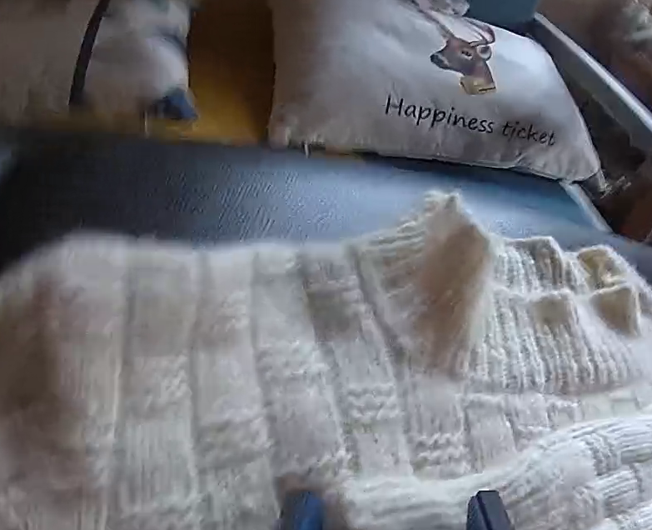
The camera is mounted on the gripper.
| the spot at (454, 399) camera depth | 148 mm |
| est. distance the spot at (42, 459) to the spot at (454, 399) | 116 mm |
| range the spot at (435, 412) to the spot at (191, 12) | 686 mm |
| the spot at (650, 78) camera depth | 969 mm |
